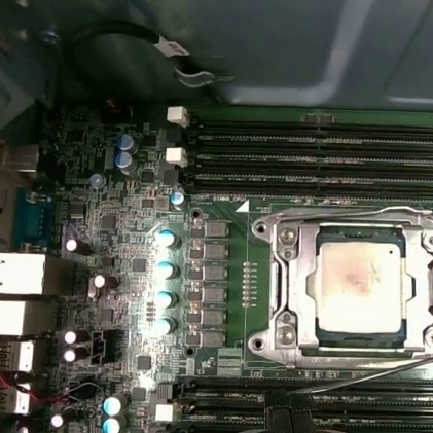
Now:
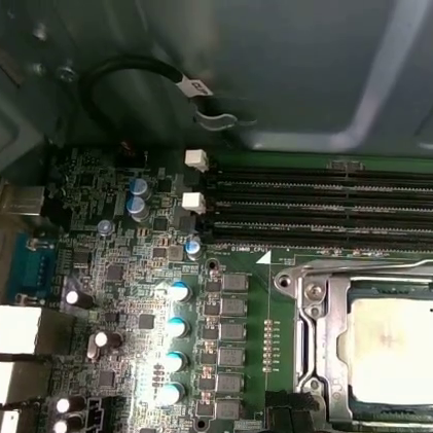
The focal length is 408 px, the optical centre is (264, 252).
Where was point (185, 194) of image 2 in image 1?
[168, 150]
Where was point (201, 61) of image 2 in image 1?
[177, 21]
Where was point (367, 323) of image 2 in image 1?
[334, 264]
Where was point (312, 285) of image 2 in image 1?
[285, 231]
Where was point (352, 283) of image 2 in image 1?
[321, 228]
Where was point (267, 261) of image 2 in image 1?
[246, 210]
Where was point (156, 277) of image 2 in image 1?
[146, 225]
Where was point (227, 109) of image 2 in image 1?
[205, 67]
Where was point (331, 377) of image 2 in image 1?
[301, 311]
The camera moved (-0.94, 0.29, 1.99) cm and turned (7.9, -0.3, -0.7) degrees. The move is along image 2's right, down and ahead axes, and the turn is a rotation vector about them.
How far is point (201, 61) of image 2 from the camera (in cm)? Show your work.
Match in image 1: (177, 21)
Lens distortion: small
Without the rotation = (177, 21) rotated by (-7.9, 0.3, 0.7) degrees = (187, 90)
Shift in y = 90 − 61 = 29 px
Pixels from centre = 90 − 252 = -162 px
Depth = (focal length × move down − pixels from centre × move ahead) / shift = (408 × 0.29 − (-162) × 1.99) / 29 = (118.32 − (-322.38)) / 29 = 440.7 / 29 = 15.2 cm
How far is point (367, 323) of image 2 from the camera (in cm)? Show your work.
Match in image 1: (334, 264)
Lens distortion: small
Without the rotation = (334, 264) rotated by (-7.9, 0.3, 0.7) degrees = (337, 322)
Shift in x = 337 − 367 = -30 px
Pixels from centre = 337 − 264 = 73 px
Depth = (focal length × move right − pixels from centre × move ahead) / shift = (408 × (-0.94) − 73 × 1.99) / (-30) = (-383.52 − 145.27) / (-30) = -528.79 / (-30) = 17.6 cm
